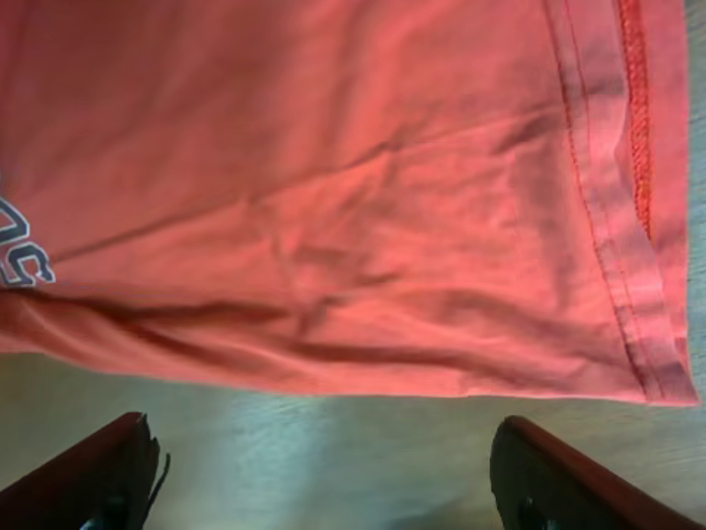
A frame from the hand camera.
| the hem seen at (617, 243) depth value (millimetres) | 195 |
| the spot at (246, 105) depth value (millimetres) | 214 |
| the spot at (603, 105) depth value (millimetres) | 176 |
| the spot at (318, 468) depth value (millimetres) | 312 |
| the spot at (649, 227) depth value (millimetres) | 192 |
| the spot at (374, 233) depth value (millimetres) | 225 |
